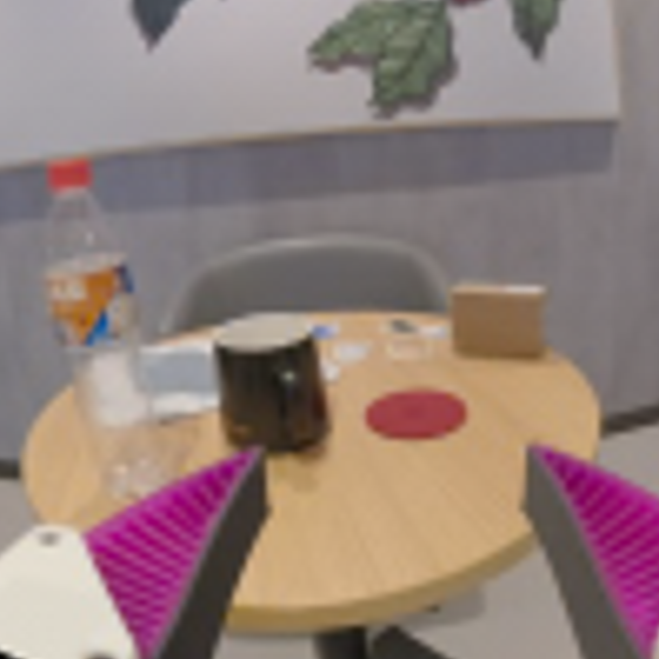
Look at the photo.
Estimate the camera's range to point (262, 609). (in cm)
It's 30.7 centimetres away.
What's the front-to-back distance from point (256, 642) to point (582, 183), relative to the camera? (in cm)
I'd say 37.8 centimetres.
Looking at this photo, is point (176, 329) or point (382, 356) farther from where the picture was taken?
The more distant is point (176, 329).
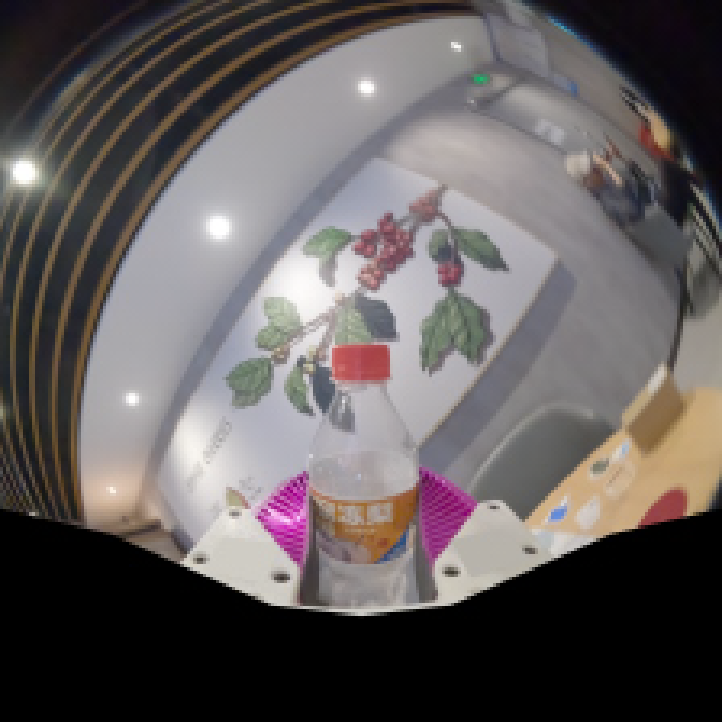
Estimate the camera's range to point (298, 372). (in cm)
It's 139.7 centimetres away.
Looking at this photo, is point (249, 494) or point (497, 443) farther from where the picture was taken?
The more distant is point (249, 494).
